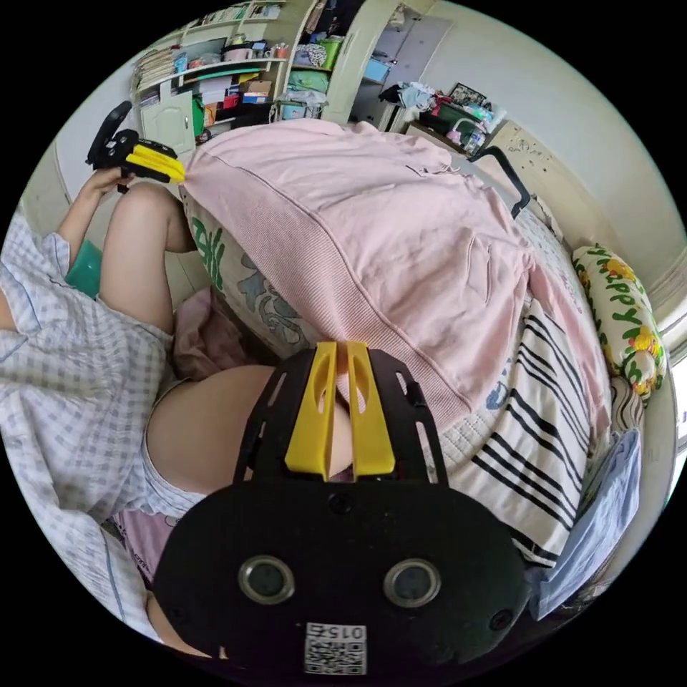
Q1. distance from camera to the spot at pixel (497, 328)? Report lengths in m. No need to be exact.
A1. 0.22 m.

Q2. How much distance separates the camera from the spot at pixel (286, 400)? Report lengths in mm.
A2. 82 mm.

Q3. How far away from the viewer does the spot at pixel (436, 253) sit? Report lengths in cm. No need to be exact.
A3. 21 cm.

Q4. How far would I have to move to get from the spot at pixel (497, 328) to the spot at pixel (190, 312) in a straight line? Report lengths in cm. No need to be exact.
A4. 66 cm.

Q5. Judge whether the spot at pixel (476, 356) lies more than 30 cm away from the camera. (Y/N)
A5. N.

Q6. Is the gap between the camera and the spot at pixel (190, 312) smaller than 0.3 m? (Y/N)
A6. N.

